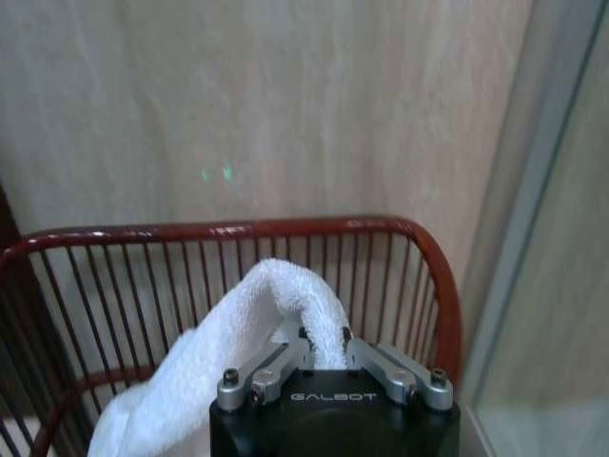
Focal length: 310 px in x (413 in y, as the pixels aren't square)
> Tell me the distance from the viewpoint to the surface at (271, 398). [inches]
4.9 in, roughly.
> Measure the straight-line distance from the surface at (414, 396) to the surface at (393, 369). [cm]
About 1.3 cm.
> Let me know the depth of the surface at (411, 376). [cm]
12.7 cm.
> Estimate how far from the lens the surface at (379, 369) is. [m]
Estimated at 0.136 m.
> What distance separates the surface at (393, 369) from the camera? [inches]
5.2 in or so.
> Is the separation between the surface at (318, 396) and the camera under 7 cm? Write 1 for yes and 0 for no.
0
